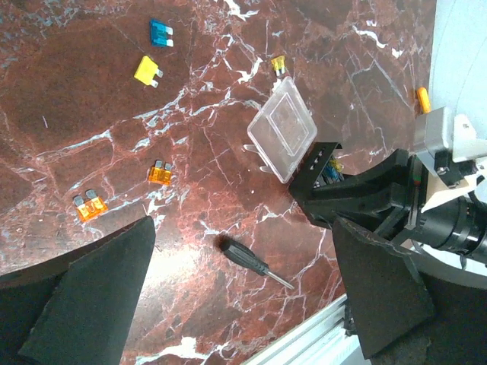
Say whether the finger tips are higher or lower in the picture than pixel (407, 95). Lower.
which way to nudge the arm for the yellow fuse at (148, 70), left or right Left.
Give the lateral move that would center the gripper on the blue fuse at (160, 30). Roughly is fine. 6cm left.
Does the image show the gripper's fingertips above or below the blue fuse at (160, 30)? Below.
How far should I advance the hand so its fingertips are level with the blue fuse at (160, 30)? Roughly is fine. 16cm.
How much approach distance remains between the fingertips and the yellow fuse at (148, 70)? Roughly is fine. 13cm.
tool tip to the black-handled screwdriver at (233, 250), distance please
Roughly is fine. 16cm.
